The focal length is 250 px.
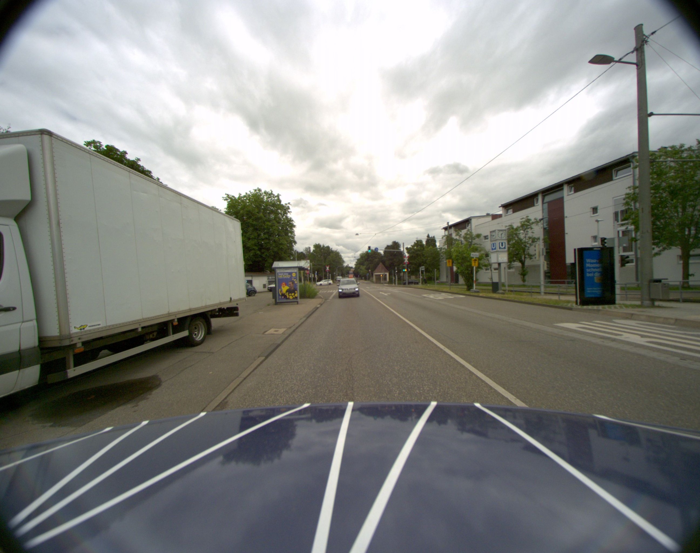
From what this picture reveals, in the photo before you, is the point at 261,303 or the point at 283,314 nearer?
the point at 283,314

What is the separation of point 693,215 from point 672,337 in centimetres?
2078

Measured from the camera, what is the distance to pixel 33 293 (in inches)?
115

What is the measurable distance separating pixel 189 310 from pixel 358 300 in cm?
1467

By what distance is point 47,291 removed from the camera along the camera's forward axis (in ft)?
9.34

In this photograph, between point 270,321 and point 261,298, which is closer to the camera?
point 270,321

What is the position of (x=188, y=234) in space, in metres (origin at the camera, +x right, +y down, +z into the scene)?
(-3.58, -0.99, 5.40)

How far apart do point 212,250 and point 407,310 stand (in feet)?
31.0

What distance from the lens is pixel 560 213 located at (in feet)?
86.1

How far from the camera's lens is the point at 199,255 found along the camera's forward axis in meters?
5.77

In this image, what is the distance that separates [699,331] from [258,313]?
14793 mm

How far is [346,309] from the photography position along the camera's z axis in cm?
1326

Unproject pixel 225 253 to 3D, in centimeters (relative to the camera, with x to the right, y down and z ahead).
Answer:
(-354, -72, 695)

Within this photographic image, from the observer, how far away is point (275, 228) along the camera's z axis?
38.0 m

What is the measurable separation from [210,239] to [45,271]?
3.40m

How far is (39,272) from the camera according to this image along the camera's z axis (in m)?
2.91

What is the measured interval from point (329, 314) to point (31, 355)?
9.58m

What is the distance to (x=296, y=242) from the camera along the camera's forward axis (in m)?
47.6

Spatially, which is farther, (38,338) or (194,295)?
(194,295)

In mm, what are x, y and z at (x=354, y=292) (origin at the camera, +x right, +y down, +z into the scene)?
(283, 1194, 21455)

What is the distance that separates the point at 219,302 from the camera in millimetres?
6404

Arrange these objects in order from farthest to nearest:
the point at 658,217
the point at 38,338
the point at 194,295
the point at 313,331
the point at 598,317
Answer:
the point at 658,217 > the point at 598,317 > the point at 313,331 > the point at 194,295 > the point at 38,338

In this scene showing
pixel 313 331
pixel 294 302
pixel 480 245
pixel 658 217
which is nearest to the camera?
pixel 313 331
